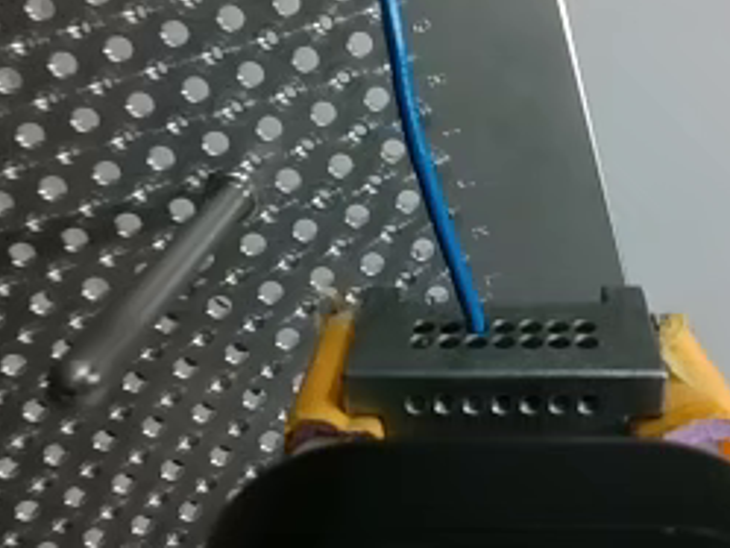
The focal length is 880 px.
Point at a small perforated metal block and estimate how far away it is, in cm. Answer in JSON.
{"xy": [558, 376], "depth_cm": 11.1}
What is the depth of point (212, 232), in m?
0.270
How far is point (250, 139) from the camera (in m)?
0.319
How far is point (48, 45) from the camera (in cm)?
30.4
